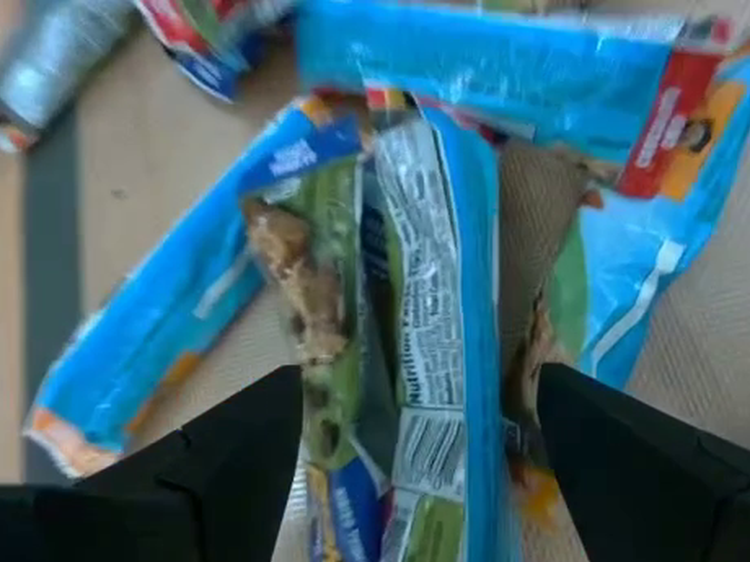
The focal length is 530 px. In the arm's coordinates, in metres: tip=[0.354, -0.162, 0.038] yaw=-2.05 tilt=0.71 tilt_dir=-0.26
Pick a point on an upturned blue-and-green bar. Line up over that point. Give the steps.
Upturned blue-and-green bar: pixel (413, 326)
Going straight down, the gripper lands at: (430, 400)
Offset right in the image ~ -0.003 m
Offset up in the image ~ 0.017 m
Image right, in the arm's axes = (cos(yaw), sin(yaw)) = (cos(-2.05), sin(-2.05)) = (-0.461, -0.887)
Image up, in the arm's axes = (-sin(yaw), cos(yaw)) = (0.887, -0.461)
Move = offset right * image right + offset up * image up = -0.003 * (-0.461, -0.887) + 0.017 * (0.887, -0.461) = (0.016, -0.005) m
New position = tip + move = (0.354, -0.162) + (0.016, -0.005) = (0.370, -0.167) m
Length of the move = sqrt(0.016**2 + (-0.005)**2) = 0.017 m
Lined up before the move (within 0.02 m)? 0.017 < 0.02, so yes
